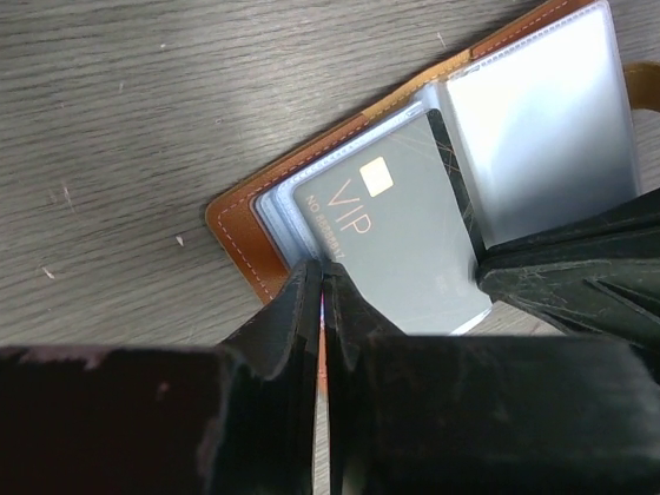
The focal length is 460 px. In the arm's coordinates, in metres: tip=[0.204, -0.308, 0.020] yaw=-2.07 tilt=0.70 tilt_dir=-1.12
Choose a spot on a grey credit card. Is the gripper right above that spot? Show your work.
Grey credit card: pixel (394, 224)
Spot straight below the gripper: (308, 261)
Offset right in the picture ≈ 0.026 m
Offset up in the picture ≈ 0.013 m
Picture right, in the arm's axes = (cos(yaw), sin(yaw)) = (cos(-2.07), sin(-2.07)) = (-0.479, -0.878)
Picture up, in the arm's axes = (-sin(yaw), cos(yaw)) = (0.878, -0.479)
Move = offset right × picture right + offset up × picture up = 0.026 × (-0.479, -0.878) + 0.013 × (0.878, -0.479) = (-0.001, -0.029) m
Target = tip + move = (0.204, -0.308) + (-0.001, -0.029) = (0.203, -0.337) m
Length of the move = √((-0.001)² + (-0.029)²) = 0.029 m
Lined up (within 0.02 m)? 0.029 ≥ 0.02, so no
